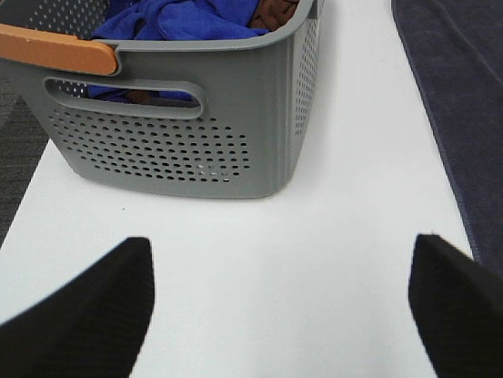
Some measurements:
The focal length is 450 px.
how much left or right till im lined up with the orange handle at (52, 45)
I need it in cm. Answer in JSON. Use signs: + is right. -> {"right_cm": -14.4}
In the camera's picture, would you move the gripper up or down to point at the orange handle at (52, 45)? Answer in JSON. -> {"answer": "up"}
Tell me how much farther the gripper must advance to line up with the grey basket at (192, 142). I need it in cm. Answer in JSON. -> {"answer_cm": 24.2}
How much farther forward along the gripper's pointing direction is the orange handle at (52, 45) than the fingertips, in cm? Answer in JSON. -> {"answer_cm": 19.6}
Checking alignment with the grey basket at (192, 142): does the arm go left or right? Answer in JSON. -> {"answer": "left"}
